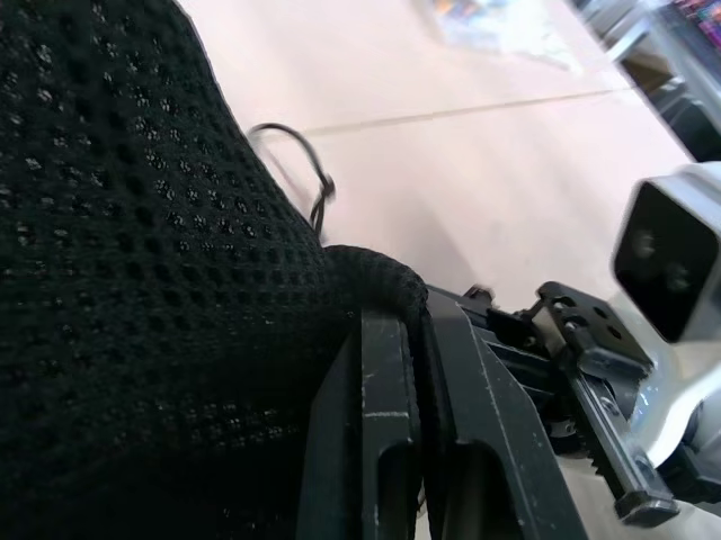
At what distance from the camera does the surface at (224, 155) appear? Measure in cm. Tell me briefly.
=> The surface at (224, 155) sits about 8.3 centimeters away.
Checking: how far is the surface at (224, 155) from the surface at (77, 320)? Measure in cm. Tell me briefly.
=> About 3.8 centimeters apart.
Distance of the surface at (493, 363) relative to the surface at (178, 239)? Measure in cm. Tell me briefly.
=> Approximately 5.5 centimeters.
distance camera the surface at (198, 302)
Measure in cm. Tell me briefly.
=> Estimated at 7.5 centimeters.
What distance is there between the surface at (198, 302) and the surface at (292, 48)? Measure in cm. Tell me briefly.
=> Roughly 24.2 centimeters.
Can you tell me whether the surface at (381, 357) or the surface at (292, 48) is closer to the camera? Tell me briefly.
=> The surface at (381, 357) is closer.
